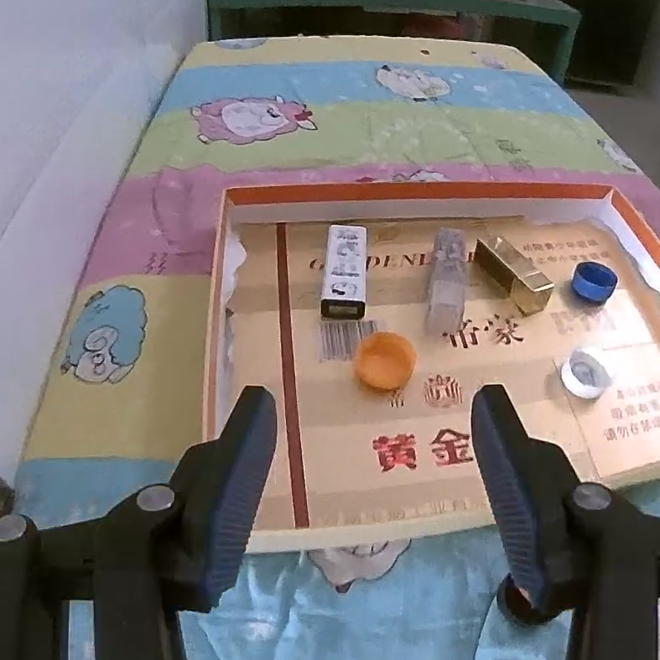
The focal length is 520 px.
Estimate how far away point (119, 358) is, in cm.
25.9
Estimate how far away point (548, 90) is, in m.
0.619
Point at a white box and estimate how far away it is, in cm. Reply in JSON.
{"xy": [346, 260], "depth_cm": 31.3}
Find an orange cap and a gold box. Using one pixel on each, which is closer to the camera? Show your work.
Orange cap: pixel (384, 361), depth ≈ 26.5 cm
Gold box: pixel (514, 264), depth ≈ 31.3 cm
Comparison: 26.5 < 31.3
Closer: orange cap
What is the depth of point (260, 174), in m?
0.407
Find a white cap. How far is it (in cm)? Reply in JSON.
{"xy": [585, 373], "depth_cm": 27.2}
